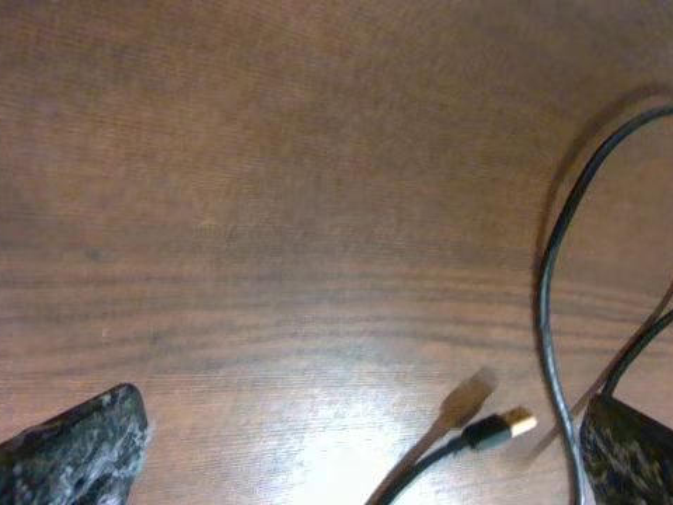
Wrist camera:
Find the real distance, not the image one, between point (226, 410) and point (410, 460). The distance is about 9 cm.
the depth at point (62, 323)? I'd say 14 cm.
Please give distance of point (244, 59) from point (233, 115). ~2 cm
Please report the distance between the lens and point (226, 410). I'd estimate 16 cm.
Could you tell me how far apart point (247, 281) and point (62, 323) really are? About 5 cm.
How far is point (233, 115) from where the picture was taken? About 15 cm from the camera.
